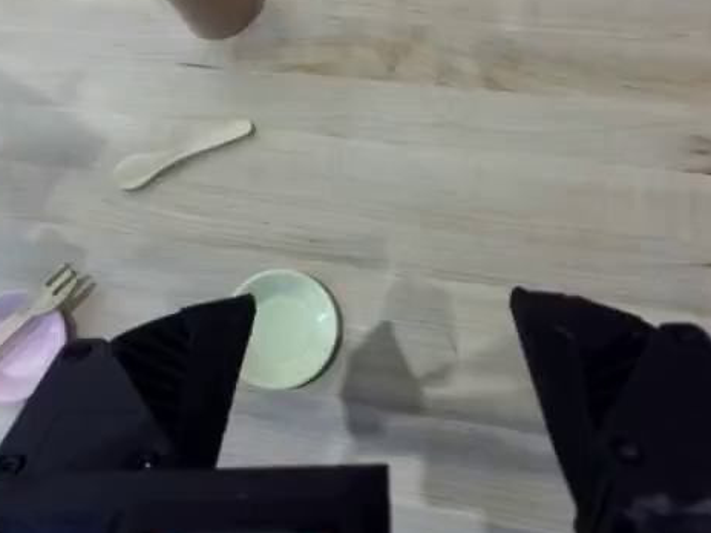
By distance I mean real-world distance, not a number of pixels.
**What distance is there between the point at (511, 405) and the point at (412, 247)? Answer in a sentence.**
It's about 0.120 metres.

**What distance separates the point at (511, 405) from the camera? Tell me briefly.**
Estimated at 0.351 metres.

**How far would I have to move to get from the point at (477, 175) to the point at (170, 271) in a straight line? Answer in a sentence.**
My estimate is 0.226 metres.

**Can you measure the point at (232, 443) to the point at (425, 215)? Tell me briefly.**
0.201 metres or so.

**Can you tell how far the point at (170, 271) is from the camera? Answer in a sentence.**
It's 0.406 metres away.

**The point at (412, 247) is how far from the camera? Tell me briefly.**
0.378 metres or so.

**What's the distance from my viewpoint to the point at (370, 354)? Tell me briefly.**
Approximately 0.372 metres.

